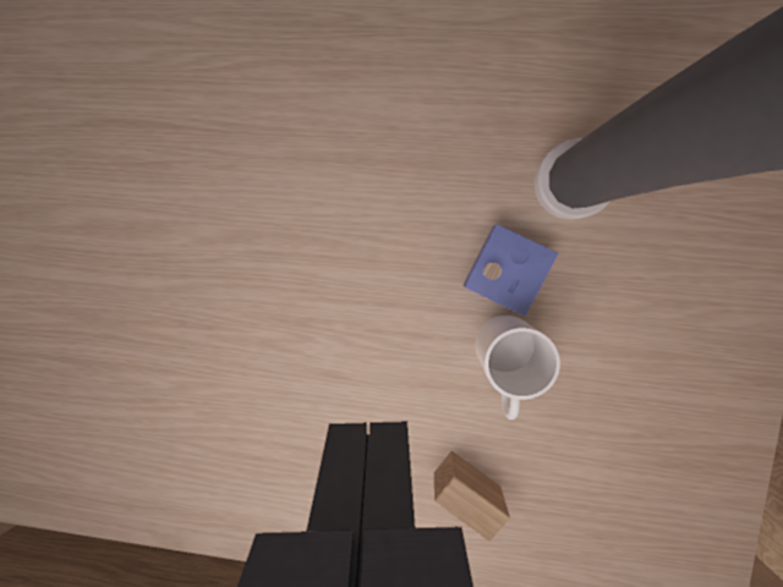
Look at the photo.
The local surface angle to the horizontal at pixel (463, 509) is 0 deg.
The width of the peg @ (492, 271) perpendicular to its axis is 0.020 m.
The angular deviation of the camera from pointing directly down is 8 deg.
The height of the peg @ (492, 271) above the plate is 0.009 m.
